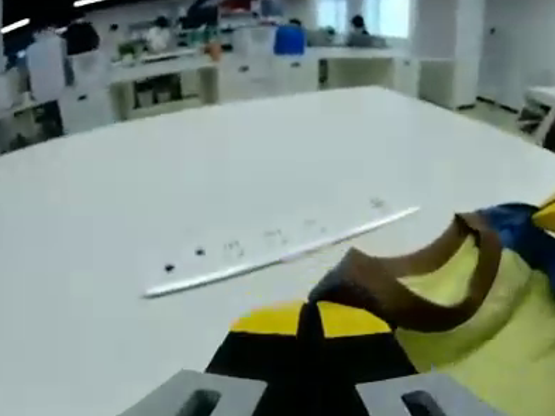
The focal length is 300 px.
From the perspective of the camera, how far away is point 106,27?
4217mm

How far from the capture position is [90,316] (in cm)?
20.5

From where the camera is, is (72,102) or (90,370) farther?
(72,102)

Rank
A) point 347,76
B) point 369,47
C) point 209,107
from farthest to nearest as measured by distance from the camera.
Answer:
point 369,47, point 347,76, point 209,107

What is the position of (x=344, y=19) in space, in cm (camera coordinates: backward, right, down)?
(-460.1, 117.0, -344.8)

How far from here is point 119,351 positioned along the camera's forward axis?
18.1cm

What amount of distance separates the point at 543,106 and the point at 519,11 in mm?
2787

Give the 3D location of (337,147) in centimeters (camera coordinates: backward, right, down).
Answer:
(-46.8, 9.6, -9.7)

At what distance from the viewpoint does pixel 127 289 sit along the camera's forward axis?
0.766 ft

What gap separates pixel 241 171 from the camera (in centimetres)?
41.4

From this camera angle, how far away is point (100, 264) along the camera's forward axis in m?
0.26

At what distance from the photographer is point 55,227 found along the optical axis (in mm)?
310

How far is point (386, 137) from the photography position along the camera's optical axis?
50.2 centimetres

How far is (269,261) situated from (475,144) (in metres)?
0.46

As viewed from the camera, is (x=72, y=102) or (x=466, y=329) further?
(x=72, y=102)

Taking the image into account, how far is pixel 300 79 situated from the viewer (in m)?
2.11

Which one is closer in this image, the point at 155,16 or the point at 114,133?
the point at 114,133

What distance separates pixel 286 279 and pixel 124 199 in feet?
0.83

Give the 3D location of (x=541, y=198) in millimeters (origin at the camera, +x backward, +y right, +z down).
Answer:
(-301, 370, -2)

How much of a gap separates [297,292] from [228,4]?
5.90 meters

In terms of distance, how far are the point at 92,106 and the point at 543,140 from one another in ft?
9.80

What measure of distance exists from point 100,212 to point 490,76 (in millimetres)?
4909

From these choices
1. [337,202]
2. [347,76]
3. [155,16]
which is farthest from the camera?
[155,16]
